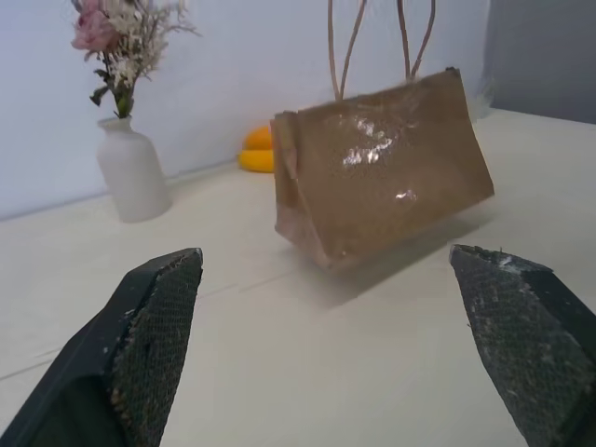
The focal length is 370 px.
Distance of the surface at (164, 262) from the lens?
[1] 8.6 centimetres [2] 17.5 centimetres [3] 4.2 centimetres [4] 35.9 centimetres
1
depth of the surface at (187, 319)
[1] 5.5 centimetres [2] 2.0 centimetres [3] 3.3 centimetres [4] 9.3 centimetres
4
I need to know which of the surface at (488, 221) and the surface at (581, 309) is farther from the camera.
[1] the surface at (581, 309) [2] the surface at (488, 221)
2
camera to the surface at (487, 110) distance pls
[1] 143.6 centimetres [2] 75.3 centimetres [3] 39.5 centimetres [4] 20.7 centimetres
2
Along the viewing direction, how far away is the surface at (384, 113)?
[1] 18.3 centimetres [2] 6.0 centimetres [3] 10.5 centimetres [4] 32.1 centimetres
4
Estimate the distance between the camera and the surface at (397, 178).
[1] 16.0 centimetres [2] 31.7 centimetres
2
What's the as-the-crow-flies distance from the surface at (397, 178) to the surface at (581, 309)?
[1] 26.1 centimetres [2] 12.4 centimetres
1
